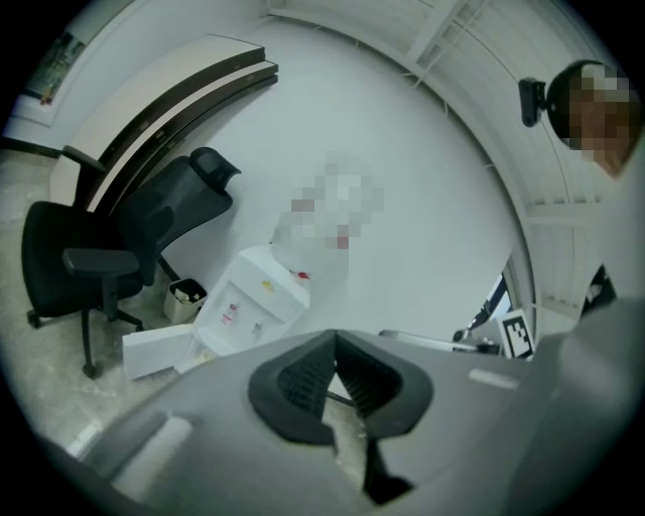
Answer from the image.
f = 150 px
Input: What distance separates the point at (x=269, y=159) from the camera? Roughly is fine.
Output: 82 centimetres
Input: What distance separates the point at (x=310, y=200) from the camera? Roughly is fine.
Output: 50 centimetres
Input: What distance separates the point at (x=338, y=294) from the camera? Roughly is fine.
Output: 96 centimetres
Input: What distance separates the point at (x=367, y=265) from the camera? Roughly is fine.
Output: 96 centimetres
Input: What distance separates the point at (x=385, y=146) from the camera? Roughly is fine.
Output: 87 centimetres
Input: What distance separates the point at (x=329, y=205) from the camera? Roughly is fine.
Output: 50 centimetres
